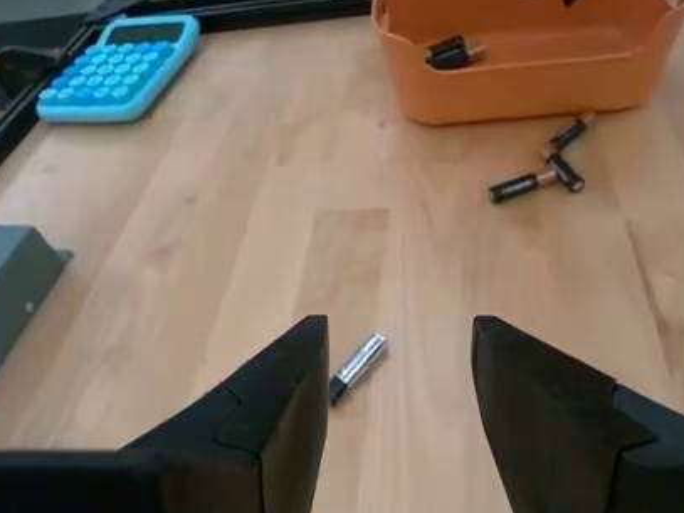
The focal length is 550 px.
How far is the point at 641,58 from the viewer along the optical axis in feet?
1.084

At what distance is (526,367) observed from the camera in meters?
0.082

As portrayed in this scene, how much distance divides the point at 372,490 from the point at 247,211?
206 millimetres

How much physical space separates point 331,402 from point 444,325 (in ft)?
0.231

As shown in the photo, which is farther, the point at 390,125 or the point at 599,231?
the point at 390,125

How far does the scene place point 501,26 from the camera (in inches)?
17.34

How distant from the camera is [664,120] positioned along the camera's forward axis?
356mm

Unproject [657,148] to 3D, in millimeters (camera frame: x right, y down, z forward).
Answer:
(203, -69, 340)

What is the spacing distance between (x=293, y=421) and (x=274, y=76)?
18.22 inches

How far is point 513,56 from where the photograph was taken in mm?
432

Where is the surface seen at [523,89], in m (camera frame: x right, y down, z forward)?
(0.121, -0.111, 0.355)

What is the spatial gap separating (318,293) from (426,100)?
0.159 metres

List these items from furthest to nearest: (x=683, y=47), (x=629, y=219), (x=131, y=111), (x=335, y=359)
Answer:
(x=131, y=111) → (x=683, y=47) → (x=629, y=219) → (x=335, y=359)

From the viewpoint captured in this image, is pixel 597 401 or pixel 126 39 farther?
pixel 126 39

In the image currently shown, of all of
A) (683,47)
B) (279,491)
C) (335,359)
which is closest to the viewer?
(279,491)

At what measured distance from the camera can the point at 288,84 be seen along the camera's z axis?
47.8 cm

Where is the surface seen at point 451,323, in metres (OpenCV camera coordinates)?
(0.057, 0.035, 0.284)

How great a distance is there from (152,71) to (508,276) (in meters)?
0.375

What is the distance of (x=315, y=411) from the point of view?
3.37 inches

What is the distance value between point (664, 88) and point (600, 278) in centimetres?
18.8

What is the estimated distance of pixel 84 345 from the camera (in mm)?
322

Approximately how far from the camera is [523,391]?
3.29 inches

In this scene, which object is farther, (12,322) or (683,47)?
(683,47)
